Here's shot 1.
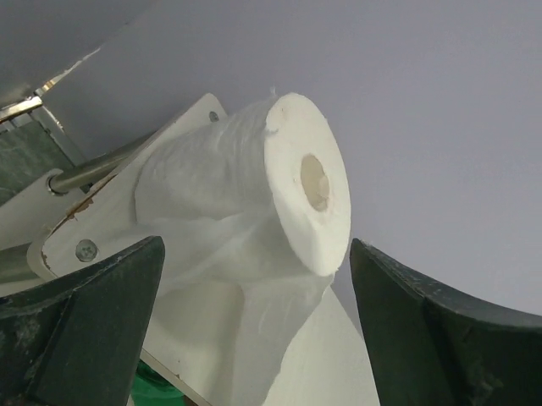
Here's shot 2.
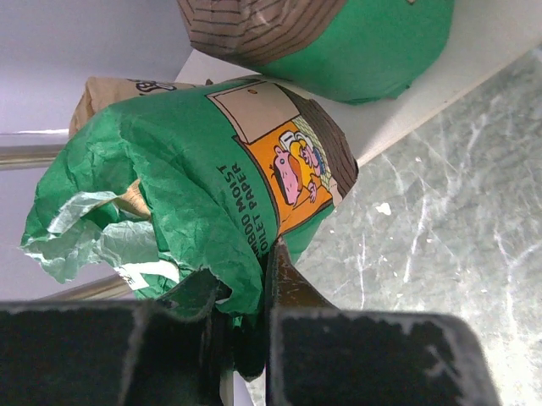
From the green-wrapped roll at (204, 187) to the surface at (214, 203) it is 0.007 m.
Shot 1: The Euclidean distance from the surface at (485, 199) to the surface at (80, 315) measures 0.387 m.
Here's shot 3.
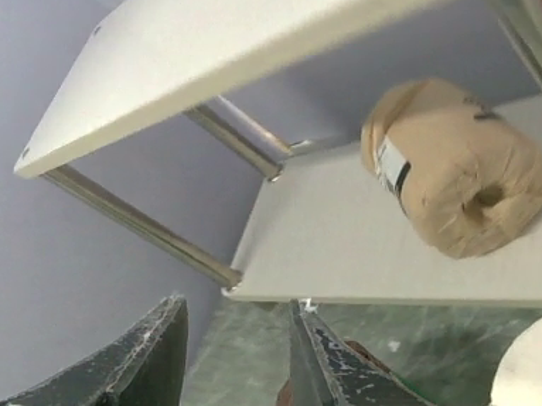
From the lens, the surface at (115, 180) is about 0.735 m away.
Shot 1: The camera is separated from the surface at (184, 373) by 0.217 m.
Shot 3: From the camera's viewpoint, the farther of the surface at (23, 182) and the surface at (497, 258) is the surface at (23, 182).
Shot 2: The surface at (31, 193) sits 0.435 m from the camera.
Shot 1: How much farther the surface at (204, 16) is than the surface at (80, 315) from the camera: 0.241 m.
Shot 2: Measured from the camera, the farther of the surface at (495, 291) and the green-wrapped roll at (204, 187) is the surface at (495, 291).
